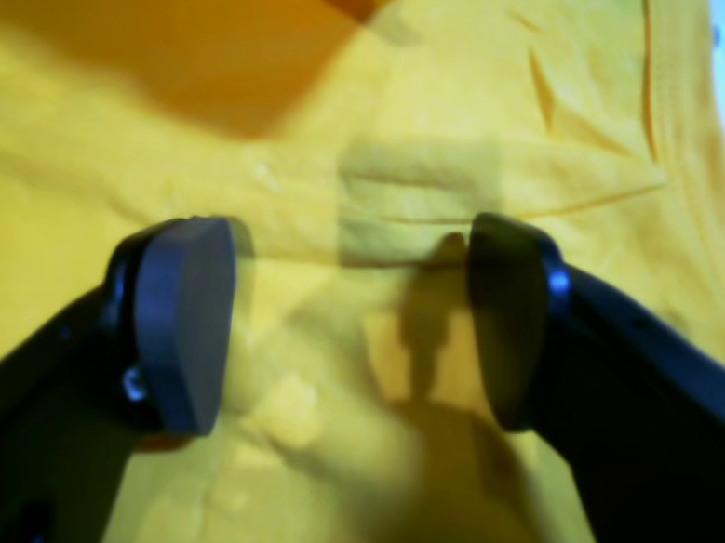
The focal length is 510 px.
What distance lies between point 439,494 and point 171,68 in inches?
5.23

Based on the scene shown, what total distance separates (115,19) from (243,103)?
43 millimetres

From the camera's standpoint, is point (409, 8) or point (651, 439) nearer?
point (651, 439)

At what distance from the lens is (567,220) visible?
142mm

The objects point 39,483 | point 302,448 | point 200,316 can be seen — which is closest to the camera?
point 39,483

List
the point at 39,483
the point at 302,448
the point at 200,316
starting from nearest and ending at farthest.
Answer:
1. the point at 39,483
2. the point at 200,316
3. the point at 302,448

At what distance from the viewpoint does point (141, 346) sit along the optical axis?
7.7 cm

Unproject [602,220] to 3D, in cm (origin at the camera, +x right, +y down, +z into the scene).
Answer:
(6.6, -1.4, 14.3)

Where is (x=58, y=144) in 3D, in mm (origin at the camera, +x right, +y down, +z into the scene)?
(-81, -34, 132)

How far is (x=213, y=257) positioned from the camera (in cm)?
9.5

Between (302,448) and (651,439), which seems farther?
(302,448)

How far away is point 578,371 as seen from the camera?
8.0 centimetres

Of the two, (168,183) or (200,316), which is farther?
(168,183)

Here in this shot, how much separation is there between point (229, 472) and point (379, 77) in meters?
0.11

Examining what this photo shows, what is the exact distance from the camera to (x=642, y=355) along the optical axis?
0.07m

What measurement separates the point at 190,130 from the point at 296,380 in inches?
2.90

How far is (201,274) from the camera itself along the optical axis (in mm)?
90

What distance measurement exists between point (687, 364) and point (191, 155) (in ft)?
0.39

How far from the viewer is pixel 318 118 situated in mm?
140

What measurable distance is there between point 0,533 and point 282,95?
117 millimetres

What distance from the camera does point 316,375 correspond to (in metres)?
0.13

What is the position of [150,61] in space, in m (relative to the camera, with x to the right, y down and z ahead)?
(-0.060, -0.059, 0.140)

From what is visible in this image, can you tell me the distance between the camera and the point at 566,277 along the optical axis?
0.08 meters
